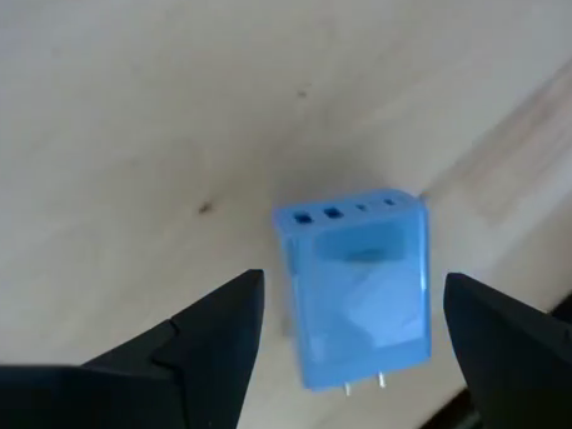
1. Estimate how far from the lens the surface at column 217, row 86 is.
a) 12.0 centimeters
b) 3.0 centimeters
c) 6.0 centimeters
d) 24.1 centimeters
a) 12.0 centimeters
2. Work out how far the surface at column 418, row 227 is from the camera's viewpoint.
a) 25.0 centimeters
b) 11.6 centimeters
b) 11.6 centimeters
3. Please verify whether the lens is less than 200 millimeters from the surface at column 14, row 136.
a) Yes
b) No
a) Yes
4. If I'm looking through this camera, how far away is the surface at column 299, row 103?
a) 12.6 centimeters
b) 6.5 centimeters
a) 12.6 centimeters
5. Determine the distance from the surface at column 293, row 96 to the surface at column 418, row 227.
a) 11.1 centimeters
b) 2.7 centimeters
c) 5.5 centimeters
c) 5.5 centimeters
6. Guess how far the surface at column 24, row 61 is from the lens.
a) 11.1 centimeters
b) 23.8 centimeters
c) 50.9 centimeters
a) 11.1 centimeters
